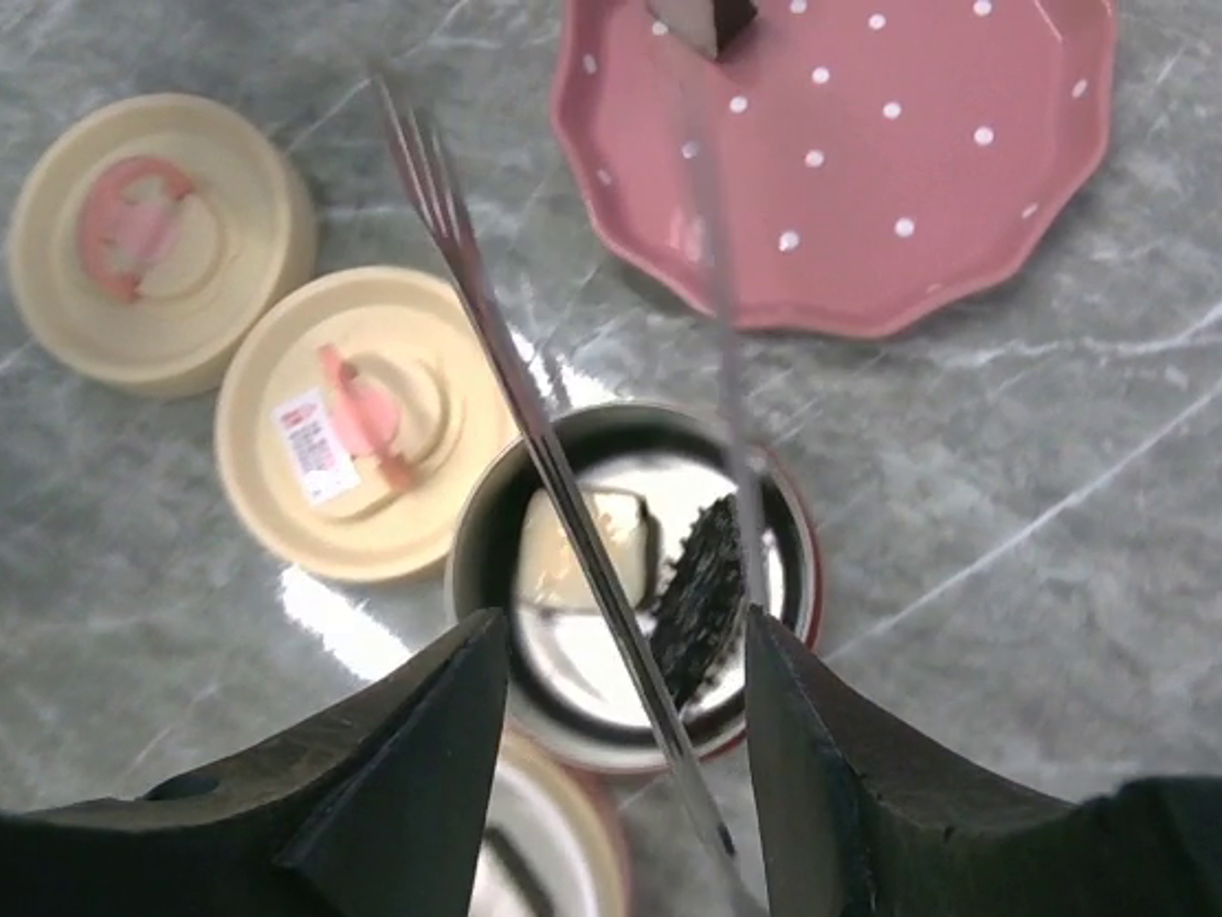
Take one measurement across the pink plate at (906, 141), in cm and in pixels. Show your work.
Real size ≈ 17.8 cm
Opposite edges: (572, 168), (1095, 168)
Size in pixels = 1095 - 572 = 523 px
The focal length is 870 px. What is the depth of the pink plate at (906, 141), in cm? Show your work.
Distance from the camera = focal length × real size / size in pixels = 870 × 17.8 / 523 = 29.6 cm
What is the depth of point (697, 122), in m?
0.319
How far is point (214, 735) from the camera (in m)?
0.320
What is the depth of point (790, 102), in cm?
31.6
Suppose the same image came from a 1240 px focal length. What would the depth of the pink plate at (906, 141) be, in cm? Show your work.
Distance from the camera = focal length × real size / size in pixels = 1240 × 17.8 / 523 = 42.2 cm
